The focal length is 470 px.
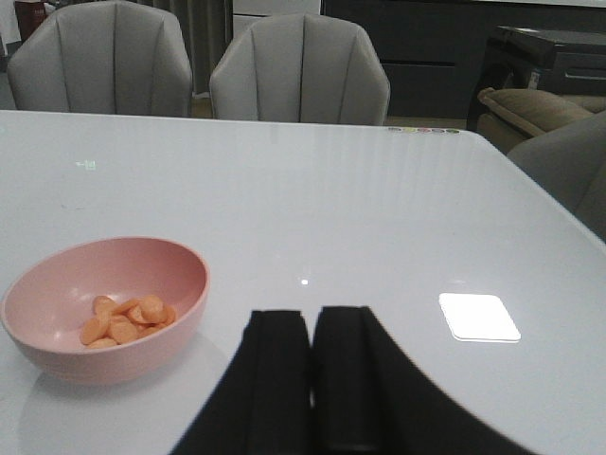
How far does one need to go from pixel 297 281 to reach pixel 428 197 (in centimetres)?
26.8

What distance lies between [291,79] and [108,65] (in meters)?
0.517

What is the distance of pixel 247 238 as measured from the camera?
1.659ft

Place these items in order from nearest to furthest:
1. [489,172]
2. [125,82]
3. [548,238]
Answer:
[548,238] < [489,172] < [125,82]

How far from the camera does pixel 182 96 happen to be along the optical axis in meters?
1.238

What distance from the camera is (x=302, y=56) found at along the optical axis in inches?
51.17

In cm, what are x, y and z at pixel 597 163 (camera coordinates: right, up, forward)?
(44.4, 7.9, 70.1)

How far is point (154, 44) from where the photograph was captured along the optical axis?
1275 millimetres

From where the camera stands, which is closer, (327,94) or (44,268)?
(44,268)

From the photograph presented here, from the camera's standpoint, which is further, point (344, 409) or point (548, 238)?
point (548, 238)

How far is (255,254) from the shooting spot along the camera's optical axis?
0.477m

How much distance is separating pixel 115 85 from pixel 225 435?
142.7 cm

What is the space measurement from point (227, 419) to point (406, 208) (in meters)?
0.538

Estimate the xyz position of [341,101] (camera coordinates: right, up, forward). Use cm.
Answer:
(11.3, 31.4, 127.9)

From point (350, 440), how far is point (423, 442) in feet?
0.046

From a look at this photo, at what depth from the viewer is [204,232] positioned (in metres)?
0.514

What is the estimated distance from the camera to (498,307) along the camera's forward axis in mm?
421

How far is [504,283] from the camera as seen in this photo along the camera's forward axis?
456 mm

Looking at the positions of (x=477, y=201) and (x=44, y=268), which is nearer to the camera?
(x=44, y=268)

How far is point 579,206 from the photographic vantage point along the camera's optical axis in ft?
2.337

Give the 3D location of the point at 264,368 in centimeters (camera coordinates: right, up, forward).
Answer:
(-0.7, -2.9, 9.1)

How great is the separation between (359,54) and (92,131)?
0.727 meters

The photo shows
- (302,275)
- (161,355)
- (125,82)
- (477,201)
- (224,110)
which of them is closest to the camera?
(161,355)
